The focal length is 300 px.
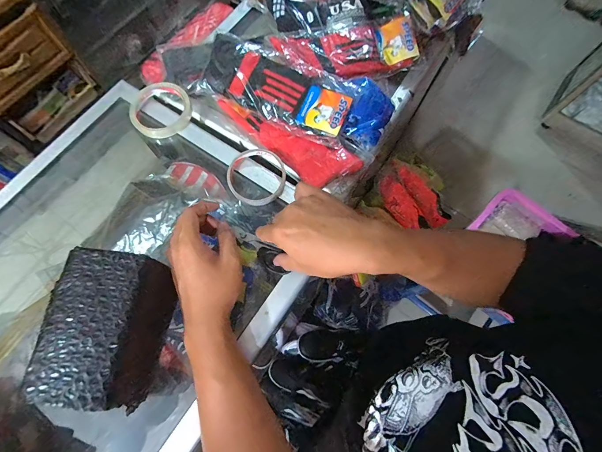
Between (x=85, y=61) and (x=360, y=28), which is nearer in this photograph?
(x=360, y=28)

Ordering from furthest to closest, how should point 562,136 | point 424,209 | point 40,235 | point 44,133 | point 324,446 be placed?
point 40,235, point 562,136, point 44,133, point 424,209, point 324,446

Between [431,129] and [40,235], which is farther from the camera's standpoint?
[40,235]

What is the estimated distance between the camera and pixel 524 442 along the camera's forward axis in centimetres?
21.2

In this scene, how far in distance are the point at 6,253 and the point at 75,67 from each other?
1392 millimetres

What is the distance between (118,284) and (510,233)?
1.035m

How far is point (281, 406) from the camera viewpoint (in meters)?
1.030

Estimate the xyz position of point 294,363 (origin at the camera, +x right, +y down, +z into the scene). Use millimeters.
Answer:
(-23, 462, 1023)

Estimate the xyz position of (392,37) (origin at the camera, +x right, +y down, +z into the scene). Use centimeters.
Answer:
(15.7, -32.3, 51.9)

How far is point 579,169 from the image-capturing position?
1643 millimetres

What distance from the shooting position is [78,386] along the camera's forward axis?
0.276m

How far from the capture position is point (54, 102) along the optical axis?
1.345 m

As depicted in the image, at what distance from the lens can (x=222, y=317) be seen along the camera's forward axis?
33.6cm

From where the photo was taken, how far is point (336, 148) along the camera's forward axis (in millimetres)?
463

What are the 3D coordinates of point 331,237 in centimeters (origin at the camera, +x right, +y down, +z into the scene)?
(3.1, 1.2, 31.5)

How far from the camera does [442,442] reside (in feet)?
0.866

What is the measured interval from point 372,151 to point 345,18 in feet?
0.826

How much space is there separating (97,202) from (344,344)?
2051 millimetres

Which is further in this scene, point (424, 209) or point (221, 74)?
point (424, 209)

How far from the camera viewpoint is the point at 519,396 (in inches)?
9.23

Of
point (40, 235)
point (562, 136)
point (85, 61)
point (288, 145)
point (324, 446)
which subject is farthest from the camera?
point (40, 235)

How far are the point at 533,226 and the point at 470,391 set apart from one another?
2.893 feet

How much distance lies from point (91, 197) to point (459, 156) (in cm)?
240.8
